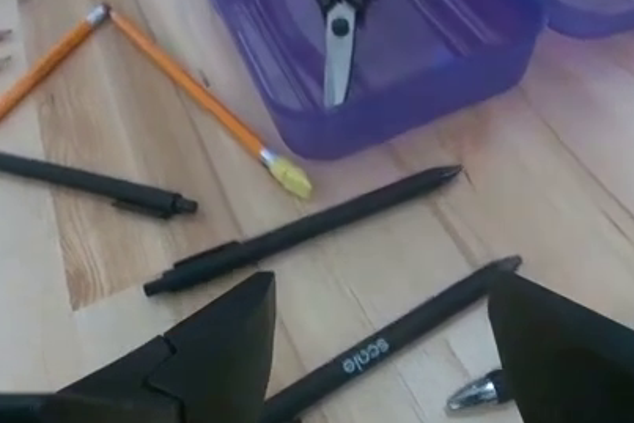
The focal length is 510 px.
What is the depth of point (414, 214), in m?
0.22
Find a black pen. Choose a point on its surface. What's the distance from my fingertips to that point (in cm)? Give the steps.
Where the fingertips would meet: at (387, 290), depth ≈ 10.9 cm
Black pen: at (202, 268), depth ≈ 21.2 cm
Forward = object depth - fingertip depth = 21.2 - 10.9 = 10.3 cm
Right of the fingertips ≈ -6.7 cm
Down from the fingertips ≈ 0.8 cm
Straight-line distance = √(forward² + right² + down²) = √(10.3² + (-6.7)² + 0.8²) = 12.3 cm
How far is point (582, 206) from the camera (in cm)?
21.7
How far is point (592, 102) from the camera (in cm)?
24.8
